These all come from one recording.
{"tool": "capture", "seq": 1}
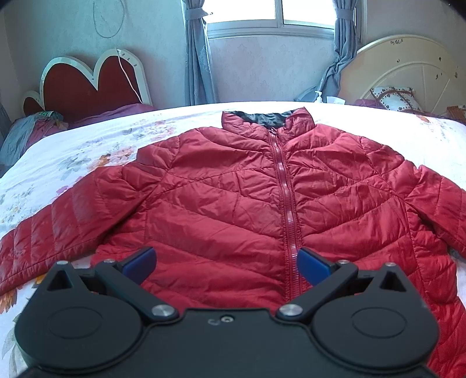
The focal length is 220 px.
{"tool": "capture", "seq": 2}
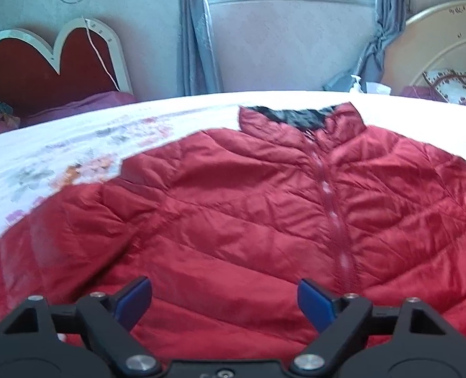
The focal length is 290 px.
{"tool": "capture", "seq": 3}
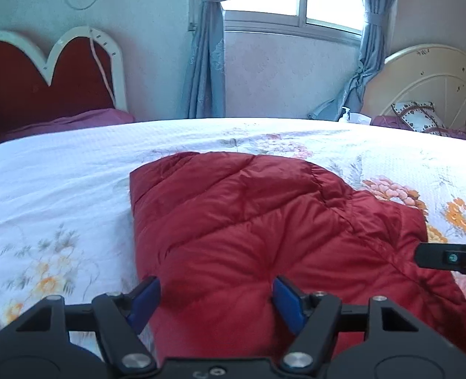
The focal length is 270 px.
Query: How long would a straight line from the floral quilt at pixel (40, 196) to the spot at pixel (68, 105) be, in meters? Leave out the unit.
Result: 1.106
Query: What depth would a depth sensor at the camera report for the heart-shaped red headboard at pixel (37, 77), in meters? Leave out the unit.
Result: 1.039
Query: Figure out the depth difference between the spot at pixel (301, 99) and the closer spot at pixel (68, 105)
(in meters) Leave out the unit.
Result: 0.260
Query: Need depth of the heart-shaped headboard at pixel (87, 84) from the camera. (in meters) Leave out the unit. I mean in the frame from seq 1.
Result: 1.164
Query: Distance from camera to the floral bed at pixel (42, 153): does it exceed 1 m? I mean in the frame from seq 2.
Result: nope
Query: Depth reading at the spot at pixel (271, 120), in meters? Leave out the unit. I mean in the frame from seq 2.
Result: 0.395
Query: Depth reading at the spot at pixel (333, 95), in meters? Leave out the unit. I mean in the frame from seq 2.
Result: 0.533
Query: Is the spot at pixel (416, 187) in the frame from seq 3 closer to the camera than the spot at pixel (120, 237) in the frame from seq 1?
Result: nope
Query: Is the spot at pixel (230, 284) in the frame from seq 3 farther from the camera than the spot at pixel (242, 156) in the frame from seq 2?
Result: nope
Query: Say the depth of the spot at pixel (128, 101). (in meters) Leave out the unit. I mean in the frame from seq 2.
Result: 1.309
